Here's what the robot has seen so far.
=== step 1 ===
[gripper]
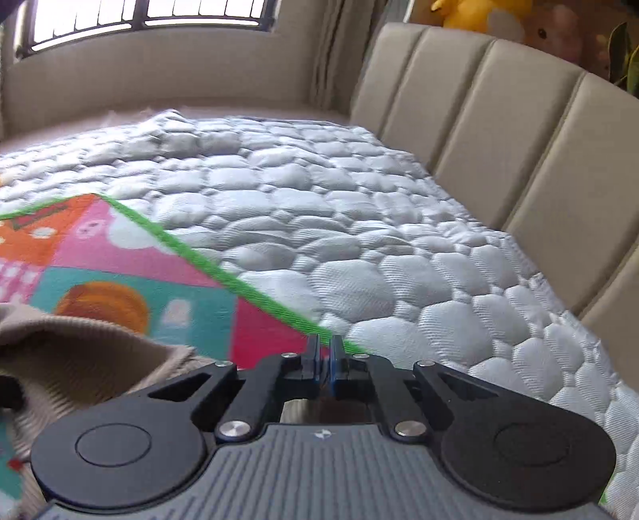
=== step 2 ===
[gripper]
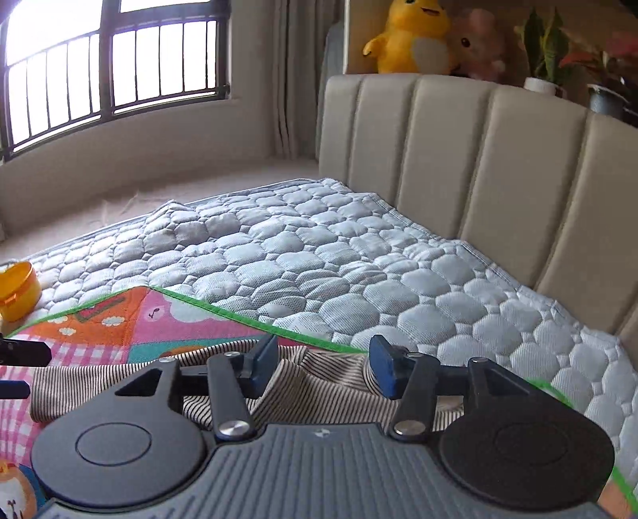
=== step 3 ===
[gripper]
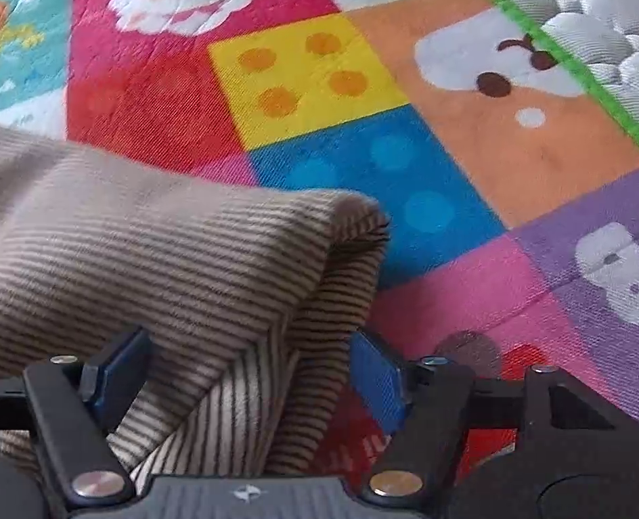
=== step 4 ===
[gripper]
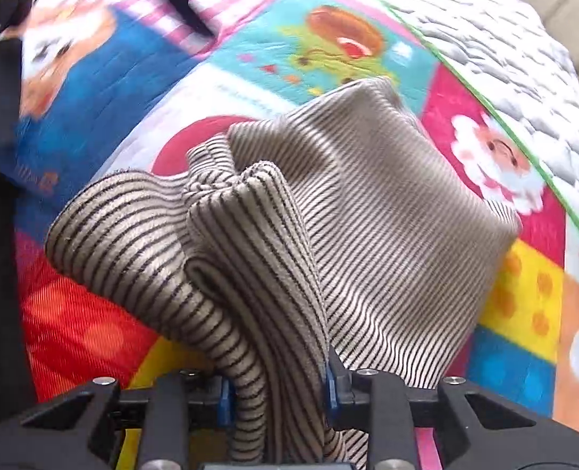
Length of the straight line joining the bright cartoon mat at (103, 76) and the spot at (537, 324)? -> 39.6cm.
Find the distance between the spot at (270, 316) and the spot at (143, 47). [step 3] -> 24.7cm.
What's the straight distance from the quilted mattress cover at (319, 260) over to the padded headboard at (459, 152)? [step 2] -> 33.7cm.
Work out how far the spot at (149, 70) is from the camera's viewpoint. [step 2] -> 105.3cm.
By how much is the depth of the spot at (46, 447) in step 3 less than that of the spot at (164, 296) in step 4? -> 3.6cm.
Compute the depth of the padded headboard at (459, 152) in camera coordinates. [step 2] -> 49.4cm.
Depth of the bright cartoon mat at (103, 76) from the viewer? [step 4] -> 25.7cm.
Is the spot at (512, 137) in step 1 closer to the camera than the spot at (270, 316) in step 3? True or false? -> False.
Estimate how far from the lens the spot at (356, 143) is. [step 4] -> 24.8cm.
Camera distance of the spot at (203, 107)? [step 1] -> 103.9cm.
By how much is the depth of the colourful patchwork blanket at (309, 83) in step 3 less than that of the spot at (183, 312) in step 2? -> 8.3cm.
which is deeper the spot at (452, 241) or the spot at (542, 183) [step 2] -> The spot at (452, 241).
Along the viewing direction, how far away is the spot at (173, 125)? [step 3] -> 26.0cm.
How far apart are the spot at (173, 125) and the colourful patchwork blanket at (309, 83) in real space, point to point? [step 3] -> 8.1cm.
